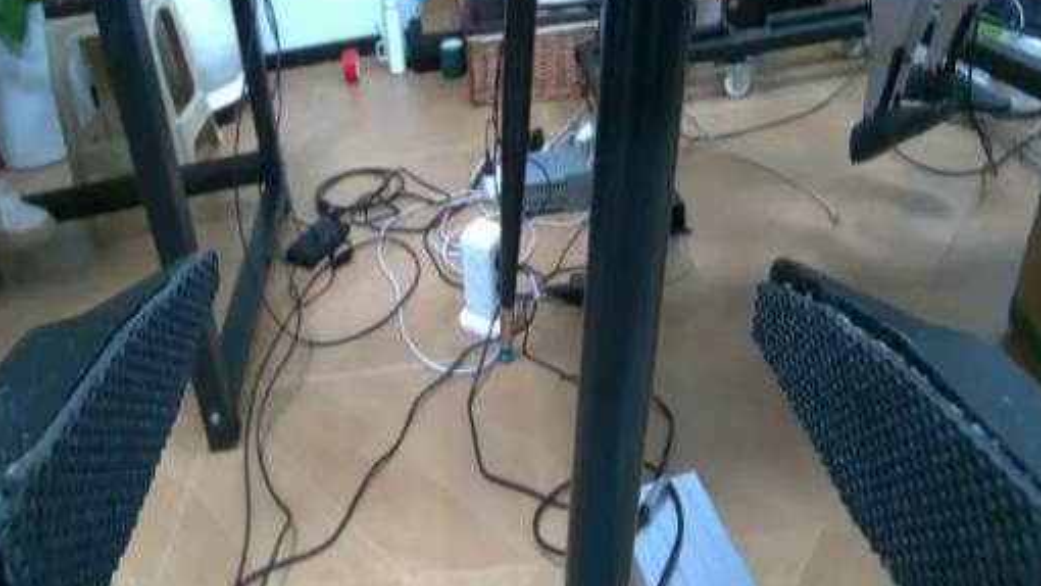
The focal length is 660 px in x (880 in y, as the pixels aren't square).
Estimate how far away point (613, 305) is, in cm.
38.9
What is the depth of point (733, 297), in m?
1.34
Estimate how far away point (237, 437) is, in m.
1.22
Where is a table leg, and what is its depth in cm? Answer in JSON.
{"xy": [648, 7], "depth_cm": 33.4}
